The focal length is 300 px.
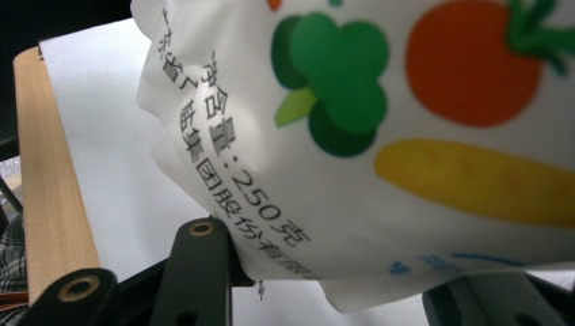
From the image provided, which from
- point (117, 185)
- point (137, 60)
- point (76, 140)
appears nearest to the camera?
point (117, 185)

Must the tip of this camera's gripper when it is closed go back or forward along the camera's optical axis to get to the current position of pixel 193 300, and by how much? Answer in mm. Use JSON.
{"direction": "back", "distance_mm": 53}

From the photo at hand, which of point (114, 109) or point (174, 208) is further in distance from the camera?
point (114, 109)

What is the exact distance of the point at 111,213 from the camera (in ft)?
0.524

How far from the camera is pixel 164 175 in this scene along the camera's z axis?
0.577 ft

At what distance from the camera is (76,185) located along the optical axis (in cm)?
18.5

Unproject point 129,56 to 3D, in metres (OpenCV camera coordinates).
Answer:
(-0.147, -0.099, 0.274)

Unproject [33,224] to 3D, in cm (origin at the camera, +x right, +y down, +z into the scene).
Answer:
(-14.9, 3.6, 17.1)

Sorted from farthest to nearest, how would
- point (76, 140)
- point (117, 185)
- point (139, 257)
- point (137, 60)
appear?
1. point (137, 60)
2. point (76, 140)
3. point (117, 185)
4. point (139, 257)

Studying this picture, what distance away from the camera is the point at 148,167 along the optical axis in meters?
0.181

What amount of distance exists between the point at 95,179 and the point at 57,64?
0.172 metres

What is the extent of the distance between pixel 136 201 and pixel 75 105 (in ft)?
0.405

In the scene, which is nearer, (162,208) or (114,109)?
(162,208)

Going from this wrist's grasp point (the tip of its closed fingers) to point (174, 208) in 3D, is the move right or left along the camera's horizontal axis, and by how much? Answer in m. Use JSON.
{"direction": "left", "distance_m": 0.070}

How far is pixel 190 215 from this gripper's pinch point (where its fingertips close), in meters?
0.078

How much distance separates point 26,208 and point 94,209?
5.7cm

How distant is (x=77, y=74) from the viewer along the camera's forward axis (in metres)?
0.259

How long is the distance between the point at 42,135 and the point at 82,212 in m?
0.102

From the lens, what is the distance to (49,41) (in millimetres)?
306

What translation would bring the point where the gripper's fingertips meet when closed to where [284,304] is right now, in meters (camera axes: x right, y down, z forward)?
(-0.010, 0.054, 0.013)

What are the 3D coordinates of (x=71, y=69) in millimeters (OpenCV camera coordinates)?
(-195, -84, 265)

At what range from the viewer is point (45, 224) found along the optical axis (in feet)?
0.557

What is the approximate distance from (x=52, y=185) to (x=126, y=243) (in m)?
0.087

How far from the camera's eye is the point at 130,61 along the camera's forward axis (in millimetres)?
268

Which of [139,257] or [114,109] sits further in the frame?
[114,109]

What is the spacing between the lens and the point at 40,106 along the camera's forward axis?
252 millimetres
